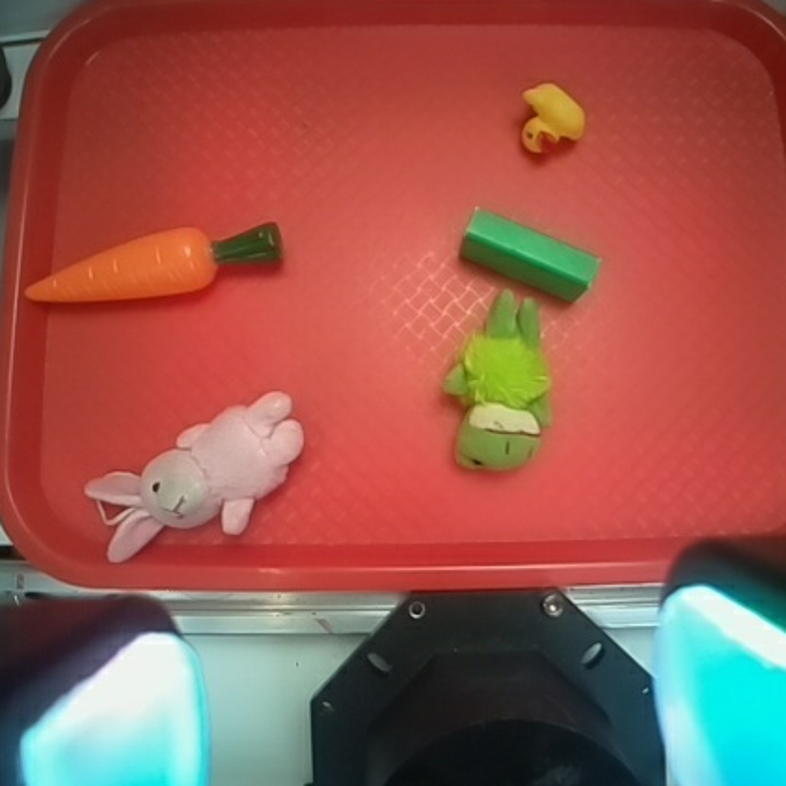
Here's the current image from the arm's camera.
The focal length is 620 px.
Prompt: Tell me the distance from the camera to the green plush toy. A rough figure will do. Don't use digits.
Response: twenty-six centimetres

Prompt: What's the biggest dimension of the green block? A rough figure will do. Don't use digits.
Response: six centimetres

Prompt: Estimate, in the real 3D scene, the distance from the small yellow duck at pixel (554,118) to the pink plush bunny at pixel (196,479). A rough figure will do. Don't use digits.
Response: twenty-three centimetres

